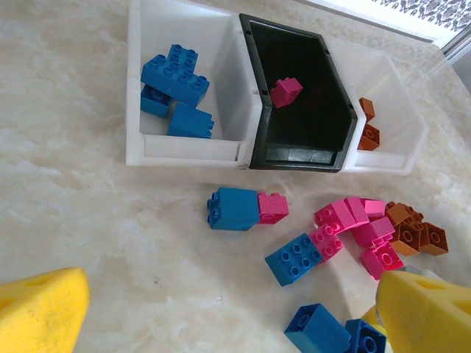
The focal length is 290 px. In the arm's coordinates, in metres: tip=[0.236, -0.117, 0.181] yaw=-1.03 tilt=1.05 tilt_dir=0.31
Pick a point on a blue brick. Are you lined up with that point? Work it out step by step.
Blue brick: pixel (314, 331)
Going straight down, the gripper lands at: (152, 324)
Error right in the image ~ 0.128 m
Error up in the image ~ -0.002 m
Image right, in the arm's axes = (cos(yaw), sin(yaw)) = (cos(-1.03), sin(-1.03)) = (0.515, -0.857)
Image up, in the arm's axes = (-sin(yaw), cos(yaw)) = (0.857, 0.515)
Move = error right * image right + error up * image up = 0.128 * (0.515, -0.857) + (-0.002) * (0.857, 0.515) = (0.064, -0.111) m
Goal = tip + move = (0.236, -0.117) + (0.064, -0.111) = (0.300, -0.228) m
Distance to move = sqrt(0.064**2 + (-0.111)**2) = 0.128 m
Lined up (within 0.02 m)? 0.128 >= 0.02, so no
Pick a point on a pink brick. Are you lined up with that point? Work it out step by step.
Pink brick: pixel (381, 259)
Going straight down, the gripper lands at: (152, 324)
Error right in the image ~ 0.231 m
Error up in the image ~ 0.071 m
Image right, in the arm's axes = (cos(yaw), sin(yaw)) = (cos(-1.03), sin(-1.03)) = (0.515, -0.857)
Image up, in the arm's axes = (-sin(yaw), cos(yaw)) = (0.857, 0.515)
Move = error right * image right + error up * image up = 0.231 * (0.515, -0.857) + 0.071 * (0.857, 0.515) = (0.180, -0.161) m
Goal = tip + move = (0.236, -0.117) + (0.180, -0.161) = (0.416, -0.278) m
Distance to move = sqrt(0.180**2 + (-0.161)**2) = 0.241 m
Lined up (within 0.02 m)? 0.241 >= 0.02, so no
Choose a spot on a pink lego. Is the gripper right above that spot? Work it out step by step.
Pink lego: pixel (274, 209)
Going straight down, the gripper lands at: (152, 324)
Error right in the image ~ 0.097 m
Error up in the image ~ 0.103 m
Image right, in the arm's axes = (cos(yaw), sin(yaw)) = (cos(-1.03), sin(-1.03)) = (0.515, -0.857)
Image up, in the arm's axes = (-sin(yaw), cos(yaw)) = (0.857, 0.515)
Move = error right * image right + error up * image up = 0.097 * (0.515, -0.857) + 0.103 * (0.857, 0.515) = (0.138, -0.030) m
Goal = tip + move = (0.236, -0.117) + (0.138, -0.030) = (0.374, -0.147) m
Distance to move = sqrt(0.138**2 + (-0.030)**2) = 0.141 m
Lined up (within 0.02 m)? 0.141 >= 0.02, so no
